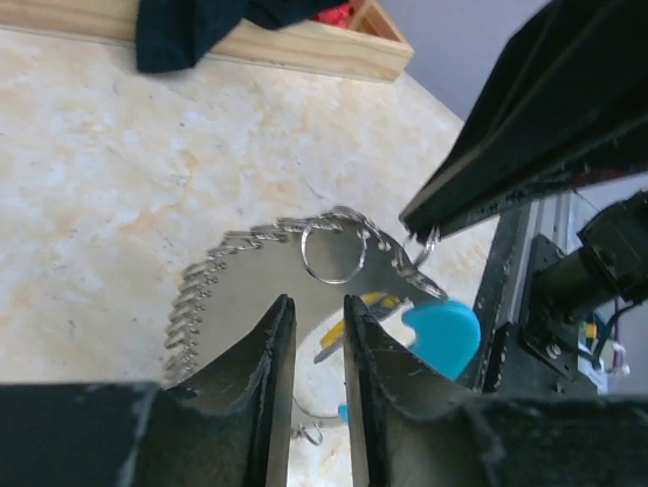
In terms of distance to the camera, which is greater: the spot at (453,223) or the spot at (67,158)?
spot at (67,158)
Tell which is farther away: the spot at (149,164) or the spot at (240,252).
spot at (149,164)
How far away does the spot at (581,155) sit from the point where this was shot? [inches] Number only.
4.5
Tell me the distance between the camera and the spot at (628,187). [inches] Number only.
27.7
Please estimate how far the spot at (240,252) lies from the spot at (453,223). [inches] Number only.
2.8
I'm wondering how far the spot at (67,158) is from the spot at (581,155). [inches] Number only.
12.1
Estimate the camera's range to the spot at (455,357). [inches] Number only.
7.3
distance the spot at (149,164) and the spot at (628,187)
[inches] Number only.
27.7
